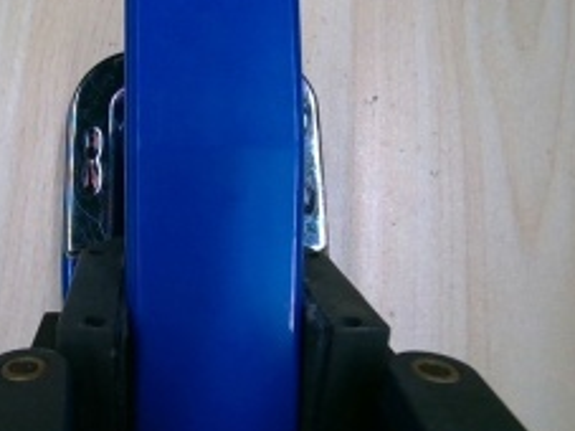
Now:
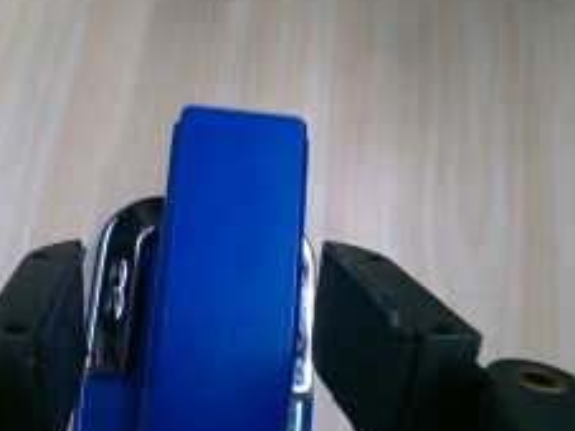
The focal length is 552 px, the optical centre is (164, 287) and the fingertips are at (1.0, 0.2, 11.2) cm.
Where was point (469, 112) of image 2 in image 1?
out of view
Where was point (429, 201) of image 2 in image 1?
[472, 1]
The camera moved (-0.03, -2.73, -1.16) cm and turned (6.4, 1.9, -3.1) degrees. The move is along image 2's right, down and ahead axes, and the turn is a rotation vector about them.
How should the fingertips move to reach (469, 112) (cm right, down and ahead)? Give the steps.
Same point in image 1: out of view, so can't triangulate
Estimated depth ≈ 17.2 cm
Right of the camera = (x - centre x) × depth / focal length = (469 - 164) × 17.2 / 552 = 9.5 cm
Down from the camera = (y - centre y) × depth / focal length = (112 - 287) × 17.2 / 552 = -5.5 cm
From the fingertips = (right, down, depth) - fingertips = (9.5, -5.5, 17.2) - (1.0, 0.2, 11.2) = (8.5, -5.7, 6.0) cm
Between the fingers? no
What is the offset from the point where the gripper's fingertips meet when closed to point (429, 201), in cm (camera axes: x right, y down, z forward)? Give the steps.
Same point in image 1: (472, 1)
Lens distortion: small
Without the rotation = (472, 1) rotated by (-6.4, -1.9, 3.1) degrees = (447, 95)
Parallax in y = 95 - 201 = -106 px
Pixels from centre = 95 - 287 = -192 px
Depth = (focal length × move down - pixels from centre × move ahead) / parallax = (552 × (-2.73) - (-192) × (-1.16)) / (-106) = (-1506.96 - 222.72) / (-106) = -1729.68 / (-106) = 16.3 cm
Right of the camera = (x - centre x) × depth / focal length = (429 - 164) × 16.3 / 552 = 7.8 cm
Down from the camera = (y - centre y) × depth / focal length = (201 - 287) × 16.3 / 552 = -2.5 cm
From the fingertips = (right, down, depth) - fingertips = (7.8, -2.5, 16.3) - (1.0, 0.2, 11.2) = (6.8, -2.7, 5.1) cm
Between the fingers? no
